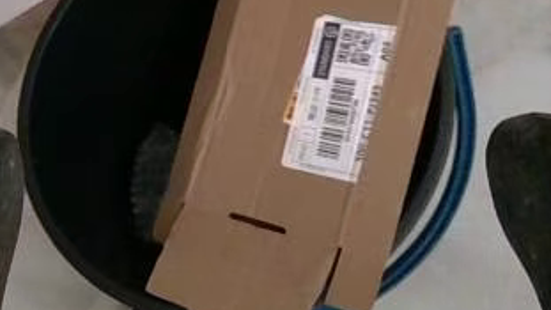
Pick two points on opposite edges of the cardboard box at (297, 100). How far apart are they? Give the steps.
Physical span ≈ 13.4 cm
Edges: (200, 76), (419, 132)
Apparent span = √((419 − 200)² + (132 − 76)²) = 226 px
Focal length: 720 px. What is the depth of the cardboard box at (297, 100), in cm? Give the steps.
Distance = focal length × physical span / apparent span = 720 × 13.4 / 226 = 42.7 cm
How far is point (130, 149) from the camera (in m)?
0.569
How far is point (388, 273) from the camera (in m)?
0.480
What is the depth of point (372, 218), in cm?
38.9
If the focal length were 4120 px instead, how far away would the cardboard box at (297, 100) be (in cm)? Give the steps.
Distance = focal length × physical span / apparent span = 4120 × 13.4 / 226 = 244.3 cm
